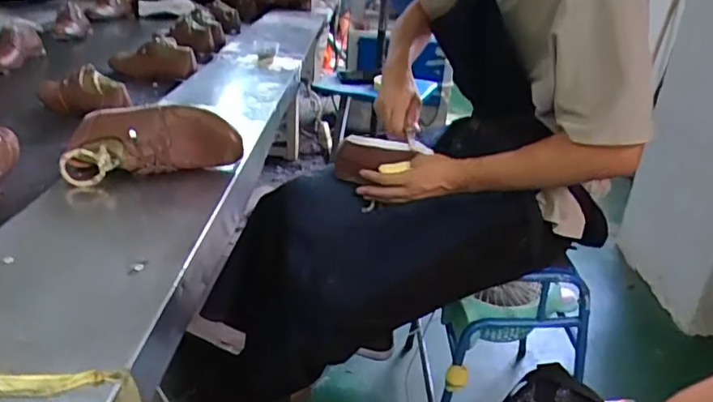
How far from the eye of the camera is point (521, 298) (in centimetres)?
108.2

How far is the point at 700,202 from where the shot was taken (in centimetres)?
139.3

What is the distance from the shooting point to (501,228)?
86.7 centimetres

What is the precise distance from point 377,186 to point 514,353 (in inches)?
25.67

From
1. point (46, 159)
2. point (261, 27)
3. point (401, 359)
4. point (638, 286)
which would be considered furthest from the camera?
point (261, 27)

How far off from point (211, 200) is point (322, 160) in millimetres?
1672

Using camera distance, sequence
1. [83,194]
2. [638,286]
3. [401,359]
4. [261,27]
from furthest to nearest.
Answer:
[261,27] > [638,286] > [401,359] > [83,194]

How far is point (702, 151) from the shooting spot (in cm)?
131.2

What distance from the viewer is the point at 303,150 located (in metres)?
2.46

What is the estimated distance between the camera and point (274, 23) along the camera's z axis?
2092 mm

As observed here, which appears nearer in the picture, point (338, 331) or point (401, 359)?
point (338, 331)

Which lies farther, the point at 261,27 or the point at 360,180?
the point at 261,27

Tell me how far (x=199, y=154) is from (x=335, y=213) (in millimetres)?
277

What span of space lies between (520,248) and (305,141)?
1.74 meters

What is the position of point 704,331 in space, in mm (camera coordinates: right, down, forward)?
(862, 322, 1372)

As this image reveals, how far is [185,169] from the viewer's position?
2.497 ft

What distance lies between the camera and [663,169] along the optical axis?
137.0cm

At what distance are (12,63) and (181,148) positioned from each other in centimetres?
87.4

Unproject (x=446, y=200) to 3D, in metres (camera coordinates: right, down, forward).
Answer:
(0.147, -0.001, 0.902)

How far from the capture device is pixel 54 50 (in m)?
1.64

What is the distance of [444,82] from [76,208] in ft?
5.21

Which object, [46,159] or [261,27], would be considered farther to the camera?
[261,27]

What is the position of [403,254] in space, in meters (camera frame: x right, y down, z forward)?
(0.078, 0.089, 0.914)
